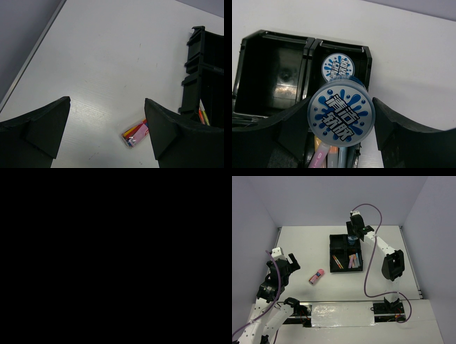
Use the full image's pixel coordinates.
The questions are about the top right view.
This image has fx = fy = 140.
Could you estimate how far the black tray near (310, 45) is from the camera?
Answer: 0.268 m
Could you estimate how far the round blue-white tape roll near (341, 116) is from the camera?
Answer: 0.122 m
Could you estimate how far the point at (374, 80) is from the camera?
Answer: 0.344 m
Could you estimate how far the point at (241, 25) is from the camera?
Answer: 0.322 m
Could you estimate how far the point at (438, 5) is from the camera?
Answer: 0.330 m
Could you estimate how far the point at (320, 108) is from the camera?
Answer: 0.120 m
